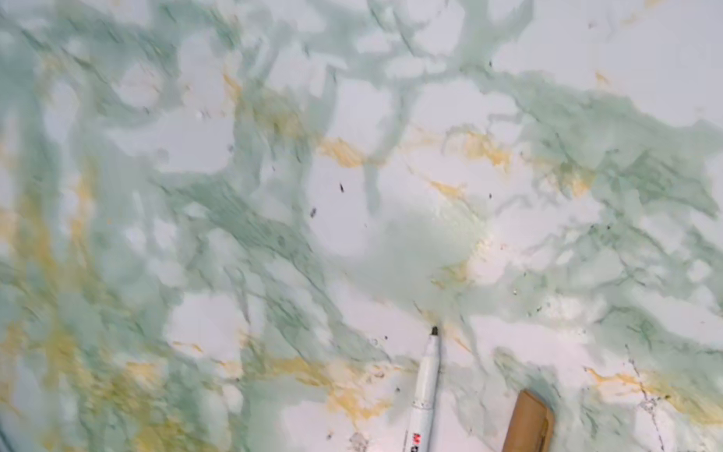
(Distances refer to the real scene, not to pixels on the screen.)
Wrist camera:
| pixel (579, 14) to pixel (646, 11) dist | 3 cm |
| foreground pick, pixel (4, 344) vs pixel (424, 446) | pixel (424, 446) |
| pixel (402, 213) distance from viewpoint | 24 cm |
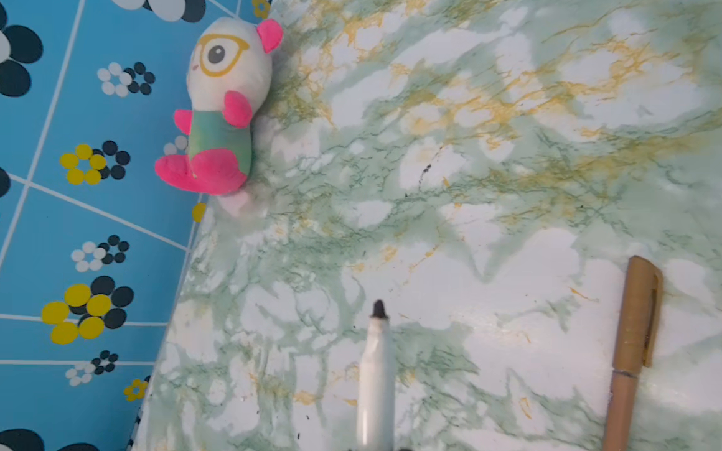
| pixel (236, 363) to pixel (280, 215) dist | 15 cm |
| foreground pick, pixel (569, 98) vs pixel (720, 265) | pixel (720, 265) |
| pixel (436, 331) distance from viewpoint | 30 cm |
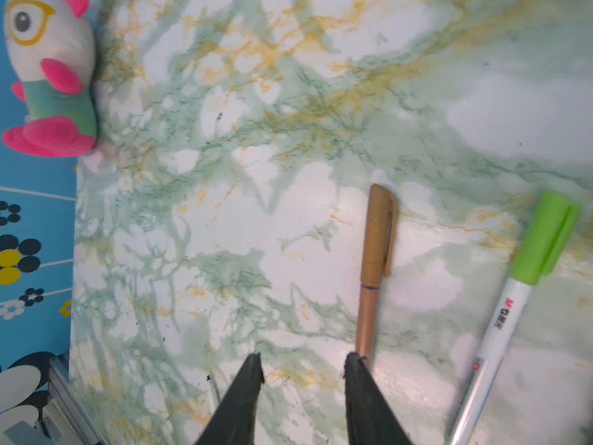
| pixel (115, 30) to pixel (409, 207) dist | 42 cm |
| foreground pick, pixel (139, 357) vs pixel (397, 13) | pixel (397, 13) |
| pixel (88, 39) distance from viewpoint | 33 cm |
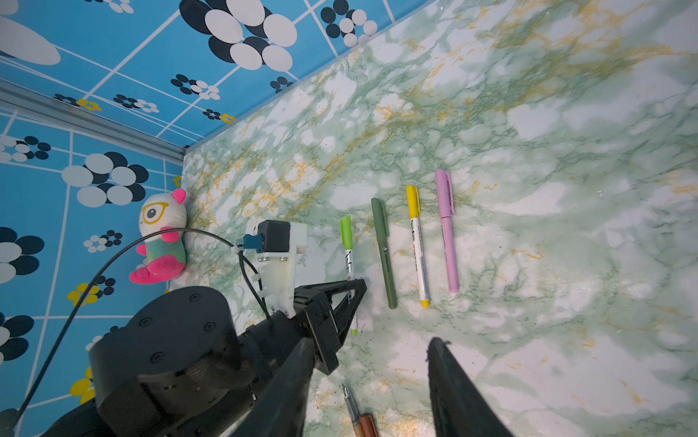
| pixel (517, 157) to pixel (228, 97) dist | 59 cm |
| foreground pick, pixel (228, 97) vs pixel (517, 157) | pixel (517, 157) |
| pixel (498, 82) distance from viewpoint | 29 cm |
